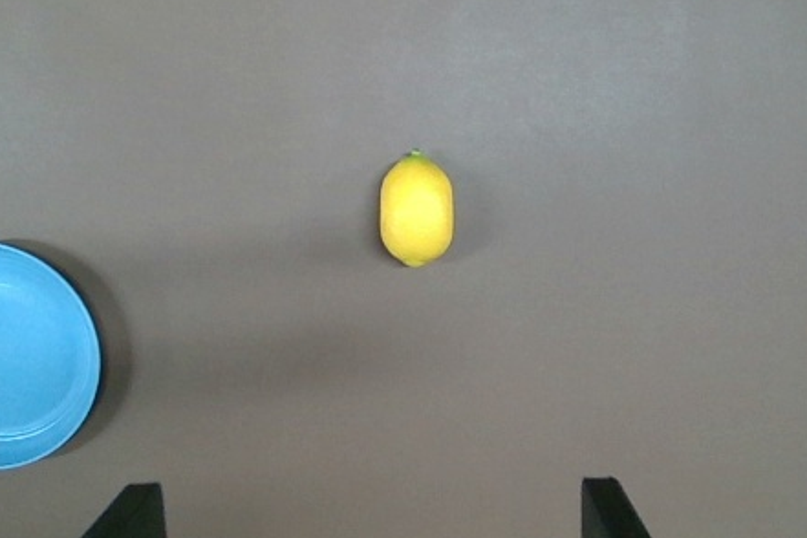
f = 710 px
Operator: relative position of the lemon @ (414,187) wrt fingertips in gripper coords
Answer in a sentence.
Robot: From the current fingertip position, the lemon @ (414,187) is reached by moving 9 mm to the right, 50 mm up and 374 mm forward.
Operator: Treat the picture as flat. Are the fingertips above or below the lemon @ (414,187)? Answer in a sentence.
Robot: The fingertips appear below the lemon @ (414,187) in the picture.
